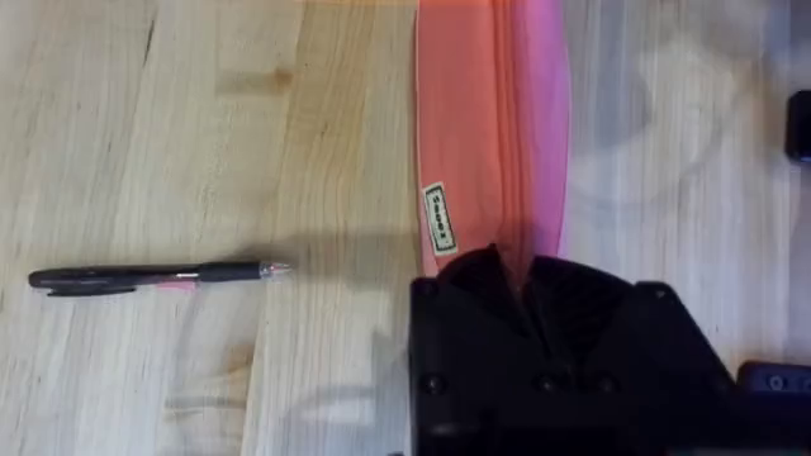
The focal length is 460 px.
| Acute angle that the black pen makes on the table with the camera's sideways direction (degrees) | 2 |
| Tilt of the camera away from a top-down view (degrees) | 9 |
